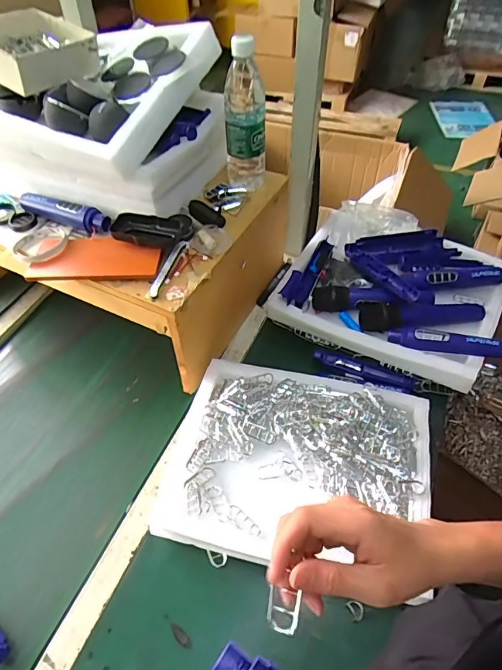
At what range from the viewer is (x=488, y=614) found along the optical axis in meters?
0.39

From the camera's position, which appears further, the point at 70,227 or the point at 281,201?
the point at 281,201

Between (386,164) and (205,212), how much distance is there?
2.692ft

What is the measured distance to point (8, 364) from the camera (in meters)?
0.81

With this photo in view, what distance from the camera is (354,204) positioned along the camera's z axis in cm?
90.6

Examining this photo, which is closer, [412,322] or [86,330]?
[412,322]

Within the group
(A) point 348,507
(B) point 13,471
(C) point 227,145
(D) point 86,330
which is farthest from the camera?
(D) point 86,330

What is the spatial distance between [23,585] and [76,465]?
0.569 ft

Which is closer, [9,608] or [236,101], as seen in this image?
[9,608]

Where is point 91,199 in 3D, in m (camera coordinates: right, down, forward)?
(-0.262, -0.223, 0.733)

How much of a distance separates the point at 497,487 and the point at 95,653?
0.96 meters

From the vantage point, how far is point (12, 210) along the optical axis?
0.78 metres

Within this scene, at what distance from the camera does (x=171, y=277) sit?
64.7 centimetres

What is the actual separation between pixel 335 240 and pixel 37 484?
2.227 ft

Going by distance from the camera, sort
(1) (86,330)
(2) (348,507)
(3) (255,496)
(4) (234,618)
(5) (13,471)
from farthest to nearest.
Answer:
1. (1) (86,330)
2. (5) (13,471)
3. (3) (255,496)
4. (4) (234,618)
5. (2) (348,507)

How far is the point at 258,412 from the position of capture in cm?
68.1

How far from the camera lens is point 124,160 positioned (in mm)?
611

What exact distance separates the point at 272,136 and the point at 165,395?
1.20 m

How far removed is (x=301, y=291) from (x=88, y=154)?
15.56 inches

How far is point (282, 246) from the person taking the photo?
0.91 metres

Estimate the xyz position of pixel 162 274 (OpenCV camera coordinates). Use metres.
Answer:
(-0.129, -0.088, 0.651)

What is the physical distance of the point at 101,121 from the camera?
633mm

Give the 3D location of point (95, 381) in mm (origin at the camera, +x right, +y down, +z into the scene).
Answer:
(-276, 82, 787)
